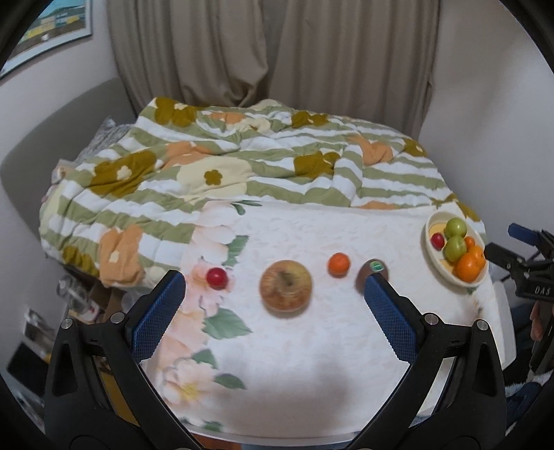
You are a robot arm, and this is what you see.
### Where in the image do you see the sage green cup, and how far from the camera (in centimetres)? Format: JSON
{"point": null, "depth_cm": null}

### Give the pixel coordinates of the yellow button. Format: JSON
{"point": null}

### What width must the gripper clear to close on the apple seen at (286, 285) (centimetres)? Format: JSON
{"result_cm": 6.8}

### Locate the flowered tablecloth and estimate the distance from the camera (centimetres). Format: JSON
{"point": [305, 332], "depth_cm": 26.3}

